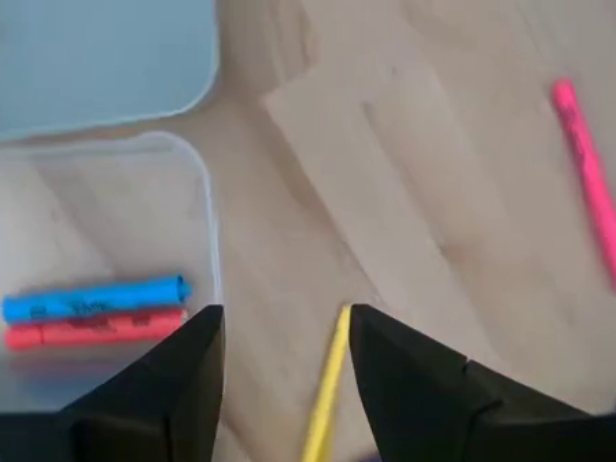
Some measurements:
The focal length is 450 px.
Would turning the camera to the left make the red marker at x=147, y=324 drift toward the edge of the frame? no
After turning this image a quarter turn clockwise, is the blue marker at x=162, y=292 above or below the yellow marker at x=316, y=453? above
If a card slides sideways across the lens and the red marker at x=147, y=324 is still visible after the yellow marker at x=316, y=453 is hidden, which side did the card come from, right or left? right
